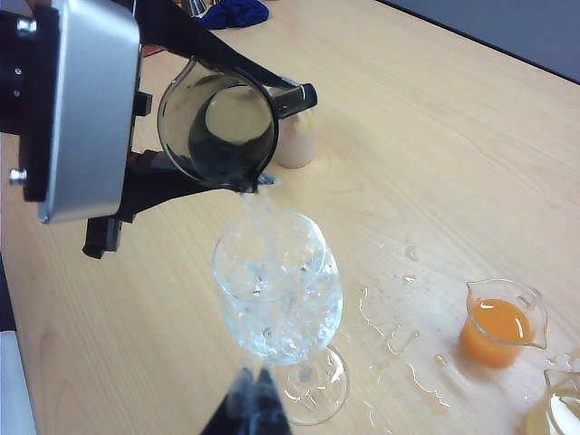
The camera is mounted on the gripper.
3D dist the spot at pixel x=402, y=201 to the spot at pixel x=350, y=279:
5.1 inches.
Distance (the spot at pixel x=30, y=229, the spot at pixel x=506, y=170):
24.5 inches.
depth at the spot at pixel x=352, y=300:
16.7 inches.
